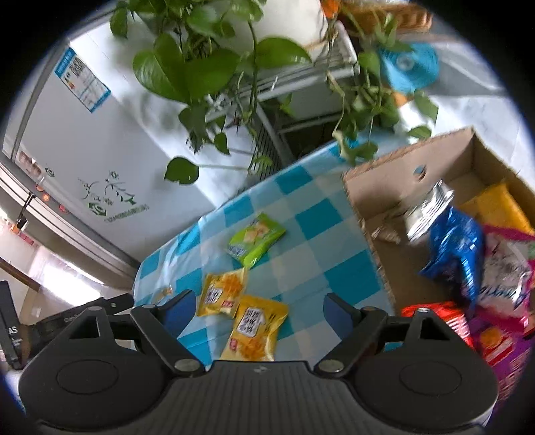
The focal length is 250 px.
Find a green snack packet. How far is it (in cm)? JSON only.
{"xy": [255, 239], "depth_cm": 35.0}
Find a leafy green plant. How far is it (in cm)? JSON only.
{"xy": [187, 67], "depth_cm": 20.6}
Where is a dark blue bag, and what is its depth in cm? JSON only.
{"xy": [458, 247], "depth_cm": 15.4}
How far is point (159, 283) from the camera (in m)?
0.41
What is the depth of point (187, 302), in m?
0.12
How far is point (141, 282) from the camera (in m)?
0.45
